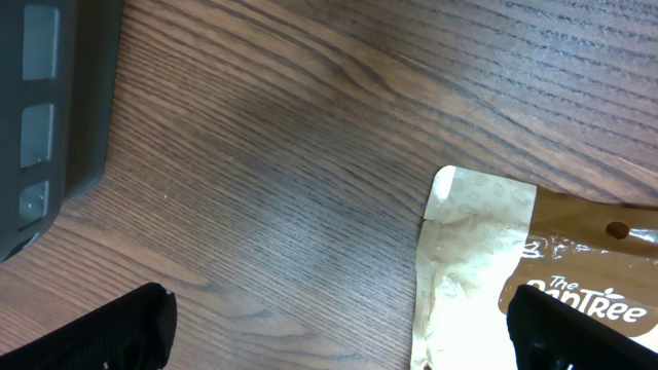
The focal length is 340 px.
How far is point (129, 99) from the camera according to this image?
0.577 feet

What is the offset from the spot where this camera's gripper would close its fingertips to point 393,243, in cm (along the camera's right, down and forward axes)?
(3.4, -0.4, 7.9)

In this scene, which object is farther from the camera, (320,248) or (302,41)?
(320,248)

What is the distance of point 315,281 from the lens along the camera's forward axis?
193 millimetres

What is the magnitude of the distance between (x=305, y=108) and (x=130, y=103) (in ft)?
0.318

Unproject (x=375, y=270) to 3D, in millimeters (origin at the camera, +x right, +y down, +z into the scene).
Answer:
(25, 46, 182)

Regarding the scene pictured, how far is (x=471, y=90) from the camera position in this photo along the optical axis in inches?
5.61

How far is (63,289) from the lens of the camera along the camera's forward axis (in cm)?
24.0

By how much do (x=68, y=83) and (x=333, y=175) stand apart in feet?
0.394

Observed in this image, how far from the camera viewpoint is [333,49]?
0.148m

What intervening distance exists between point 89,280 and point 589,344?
277mm

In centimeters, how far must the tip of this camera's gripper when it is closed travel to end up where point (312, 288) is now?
10.3

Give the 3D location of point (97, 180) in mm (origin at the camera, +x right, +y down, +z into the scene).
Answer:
(-136, -3, 193)

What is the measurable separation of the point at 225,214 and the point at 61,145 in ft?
0.265

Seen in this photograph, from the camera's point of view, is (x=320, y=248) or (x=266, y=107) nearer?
(x=266, y=107)

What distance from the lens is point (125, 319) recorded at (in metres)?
0.075

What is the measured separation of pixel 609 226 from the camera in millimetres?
146

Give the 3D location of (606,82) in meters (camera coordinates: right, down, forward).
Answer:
(0.110, -0.041, 0.132)

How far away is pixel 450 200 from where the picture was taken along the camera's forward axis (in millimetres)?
156

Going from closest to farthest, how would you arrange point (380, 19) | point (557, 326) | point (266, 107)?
1. point (557, 326)
2. point (380, 19)
3. point (266, 107)

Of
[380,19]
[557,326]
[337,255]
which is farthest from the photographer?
[337,255]

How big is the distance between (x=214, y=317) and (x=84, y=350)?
0.549 ft

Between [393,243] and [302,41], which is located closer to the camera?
[302,41]

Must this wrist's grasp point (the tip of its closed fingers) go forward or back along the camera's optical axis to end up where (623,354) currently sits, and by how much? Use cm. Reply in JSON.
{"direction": "back", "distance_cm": 3.7}

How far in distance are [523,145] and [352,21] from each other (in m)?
0.092

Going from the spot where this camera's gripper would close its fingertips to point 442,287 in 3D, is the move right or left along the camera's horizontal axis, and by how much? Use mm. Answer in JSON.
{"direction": "right", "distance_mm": 53}

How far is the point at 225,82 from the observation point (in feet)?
0.533
